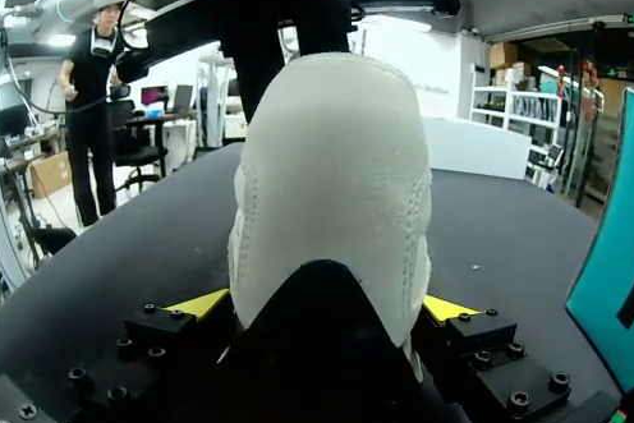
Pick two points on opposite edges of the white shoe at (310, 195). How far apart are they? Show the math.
True size ≈ 6.0 cm
Edge pixels: (235, 188), (430, 207)
Size in the image = √((430 - 235)² + (207 - 188)²) = 196 px
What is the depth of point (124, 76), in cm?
8.5
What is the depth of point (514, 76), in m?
3.007
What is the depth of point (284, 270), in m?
0.073
